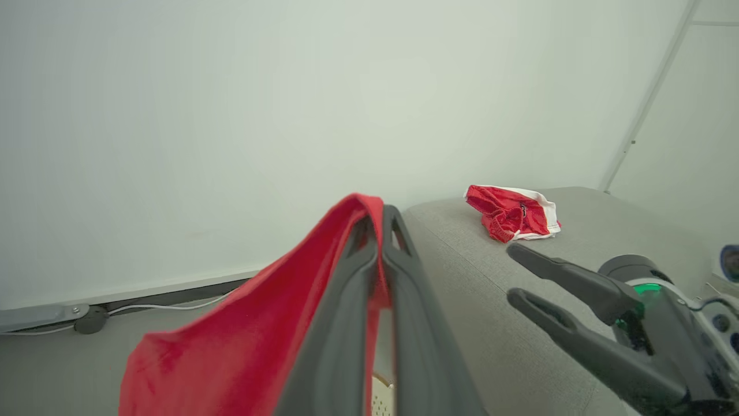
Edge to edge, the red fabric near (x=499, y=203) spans 15 centimetres.
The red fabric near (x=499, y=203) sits 63 centimetres from the camera.
